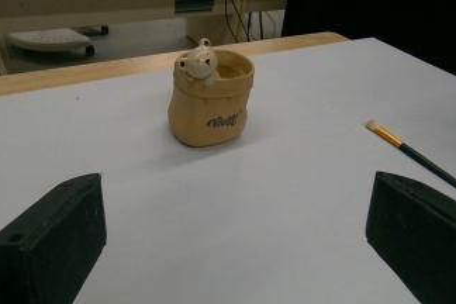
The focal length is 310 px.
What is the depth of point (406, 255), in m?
0.081
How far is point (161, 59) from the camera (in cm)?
51.3
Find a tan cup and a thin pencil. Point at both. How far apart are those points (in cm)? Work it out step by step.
Tan cup: at (207, 111), depth ≈ 29.0 cm
Thin pencil: at (383, 133), depth ≈ 36.3 cm
Gap across the image ≈ 21.1 cm
Depth gap = 36.3 - 29.0 = 7.3 cm
Distance = √(gap across the image² + depth gap²) = √(21.1² + 7.3²) = 22.3 cm
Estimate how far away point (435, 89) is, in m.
0.474
